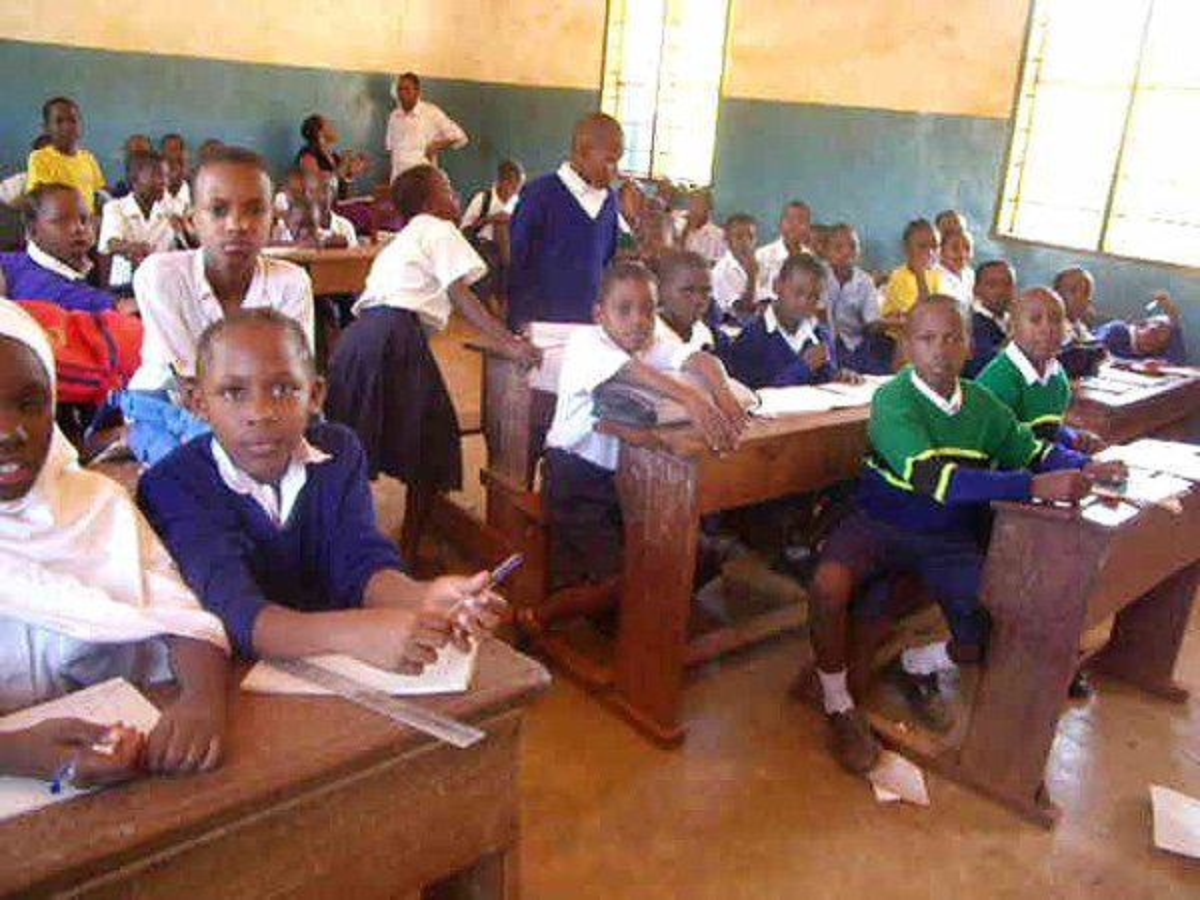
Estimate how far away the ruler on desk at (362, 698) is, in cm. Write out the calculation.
Endpoints: (272, 662), (480, 742)
Real size ≈ 25.1 cm
Apparent size = √((480 − 272)² + (742 − 662)²) = 223 px
Focal length ≈ 970 px
Depth = focal length × real size ÷ apparent size = 970 × 25.1 ÷ 223 = 109.2 cm
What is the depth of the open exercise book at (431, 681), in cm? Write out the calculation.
Endpoints: (241, 687), (476, 668)
Real size ≈ 27.8 cm
Apparent size = √((476 − 241)² + (687 − 668)²) = 236 px
Depth = focal length × real size ÷ apparent size = 970 × 27.8 ÷ 236 = 114.3 cm
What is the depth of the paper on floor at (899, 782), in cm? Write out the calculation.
Endpoints: (868, 778), (925, 778)
Real size ≈ 13.6 cm
Apparent size = 925 − 868 = 57 px
Depth = focal length × real size ÷ apparent size = 970 × 13.6 ÷ 57 = 231.4 cm
